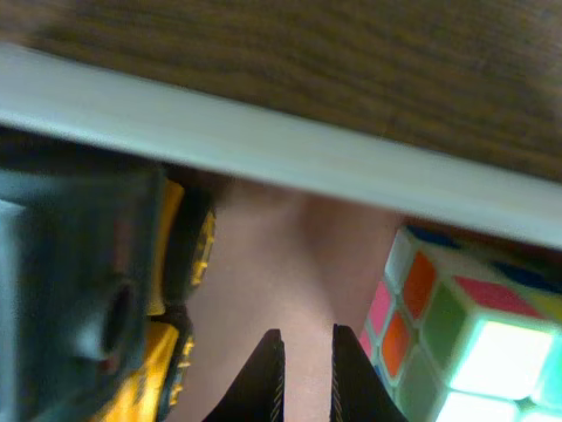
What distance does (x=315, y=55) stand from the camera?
0.369 feet

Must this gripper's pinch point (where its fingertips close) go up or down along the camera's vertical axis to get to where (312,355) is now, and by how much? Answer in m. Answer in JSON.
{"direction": "down", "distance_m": 0.020}

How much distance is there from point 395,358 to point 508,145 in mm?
76

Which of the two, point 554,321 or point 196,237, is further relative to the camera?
point 196,237

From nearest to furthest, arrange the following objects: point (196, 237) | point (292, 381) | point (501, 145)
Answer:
point (196, 237)
point (501, 145)
point (292, 381)

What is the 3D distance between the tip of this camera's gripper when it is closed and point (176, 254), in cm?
3.8

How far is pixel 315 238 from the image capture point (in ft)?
0.42

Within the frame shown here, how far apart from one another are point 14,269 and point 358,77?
9.8cm

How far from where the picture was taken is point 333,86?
0.376 ft

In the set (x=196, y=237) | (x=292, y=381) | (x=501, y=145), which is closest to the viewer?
(x=196, y=237)

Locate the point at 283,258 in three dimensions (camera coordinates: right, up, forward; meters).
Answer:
(0.001, -0.016, 0.131)

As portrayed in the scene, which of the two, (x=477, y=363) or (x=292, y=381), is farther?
(x=292, y=381)

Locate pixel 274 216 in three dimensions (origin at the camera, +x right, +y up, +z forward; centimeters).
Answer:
(-0.2, -0.2, 12.7)

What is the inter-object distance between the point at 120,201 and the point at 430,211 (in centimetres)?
9.2

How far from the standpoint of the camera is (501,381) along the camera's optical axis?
0.08m

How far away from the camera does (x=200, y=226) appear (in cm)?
10.0

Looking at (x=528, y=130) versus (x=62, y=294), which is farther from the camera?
(x=528, y=130)

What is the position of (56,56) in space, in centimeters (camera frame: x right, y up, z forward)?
(-6.6, 4.5, 11.4)

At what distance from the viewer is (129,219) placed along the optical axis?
0.226ft

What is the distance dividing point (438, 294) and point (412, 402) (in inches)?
1.06

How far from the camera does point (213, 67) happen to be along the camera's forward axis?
0.373 ft

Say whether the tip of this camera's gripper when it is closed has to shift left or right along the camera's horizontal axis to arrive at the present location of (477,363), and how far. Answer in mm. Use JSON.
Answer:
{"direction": "right", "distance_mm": 36}

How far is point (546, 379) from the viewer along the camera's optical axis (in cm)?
7.5

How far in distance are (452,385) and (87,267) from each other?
74 mm

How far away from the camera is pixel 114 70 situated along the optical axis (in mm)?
114

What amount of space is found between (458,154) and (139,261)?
100mm

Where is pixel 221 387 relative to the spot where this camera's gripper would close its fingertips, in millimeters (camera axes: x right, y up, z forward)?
(-26, -32, 50)
